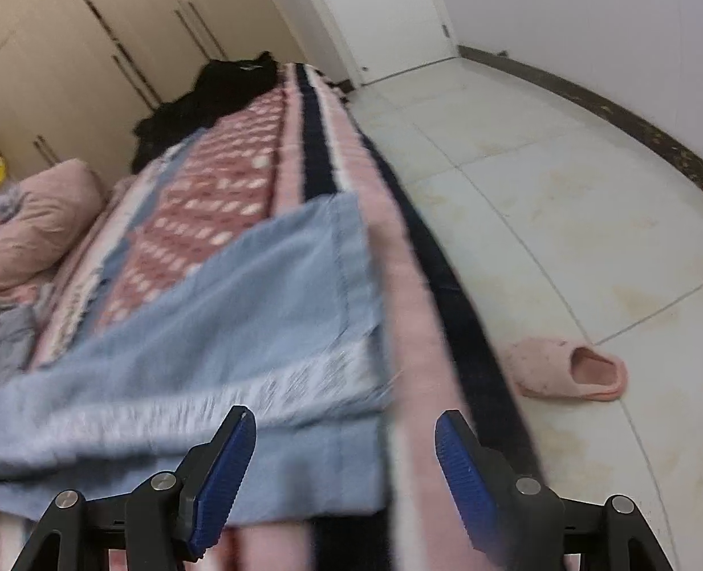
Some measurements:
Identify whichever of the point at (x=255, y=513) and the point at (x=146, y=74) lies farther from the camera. The point at (x=146, y=74).
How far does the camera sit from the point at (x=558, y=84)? About 130 centimeters.
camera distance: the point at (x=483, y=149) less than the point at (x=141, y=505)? No.
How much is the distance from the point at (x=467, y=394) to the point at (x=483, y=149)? About 133 centimeters.
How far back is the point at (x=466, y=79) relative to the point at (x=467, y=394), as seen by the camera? About 168 centimeters.
